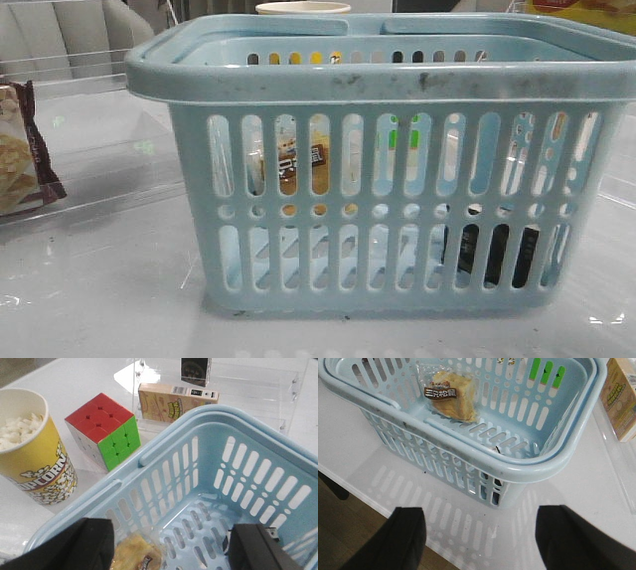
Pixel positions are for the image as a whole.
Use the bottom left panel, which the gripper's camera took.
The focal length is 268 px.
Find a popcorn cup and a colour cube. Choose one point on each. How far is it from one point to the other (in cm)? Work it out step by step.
Popcorn cup: pixel (33, 451), depth ≈ 36.1 cm
Colour cube: pixel (107, 429), depth ≈ 46.3 cm
Gap in the image plane ≈ 8.6 cm
Depth gap = 46.3 - 36.1 = 10.2 cm
Distance = sqrt(gap in the image plane^2 + depth gap^2) = sqrt(8.6^2 + 10.2^2) = 13.3 cm
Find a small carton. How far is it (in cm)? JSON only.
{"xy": [175, 402], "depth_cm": 53.0}
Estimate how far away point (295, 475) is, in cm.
32.5
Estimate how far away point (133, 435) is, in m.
0.52
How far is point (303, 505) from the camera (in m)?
0.34
